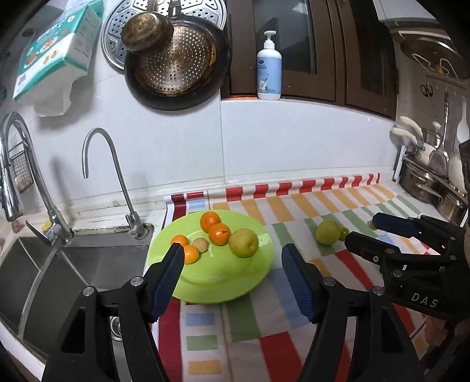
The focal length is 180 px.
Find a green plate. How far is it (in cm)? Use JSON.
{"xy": [221, 276], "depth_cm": 26.9}
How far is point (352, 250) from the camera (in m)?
0.126
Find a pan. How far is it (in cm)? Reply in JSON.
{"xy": [178, 76], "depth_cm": 27.8}
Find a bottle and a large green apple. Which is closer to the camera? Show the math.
Bottle: at (270, 61), depth ≈ 32.3 cm
Large green apple: at (243, 240), depth ≈ 28.3 cm
Depths: 28.3 < 32.3
Answer: large green apple
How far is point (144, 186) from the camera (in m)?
0.430
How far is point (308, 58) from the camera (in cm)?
37.8
